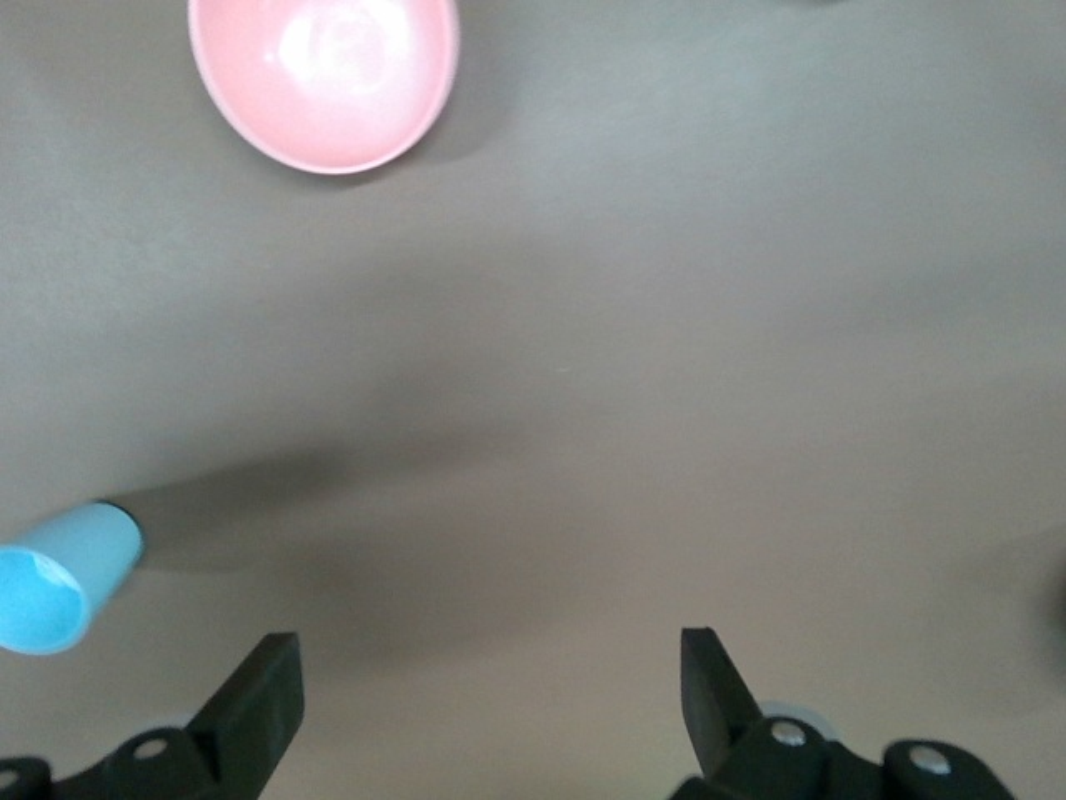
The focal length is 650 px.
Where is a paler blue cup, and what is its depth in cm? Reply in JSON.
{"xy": [64, 567], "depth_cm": 39.1}
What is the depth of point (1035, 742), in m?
0.542
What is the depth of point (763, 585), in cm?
49.3
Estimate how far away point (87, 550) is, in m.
0.416
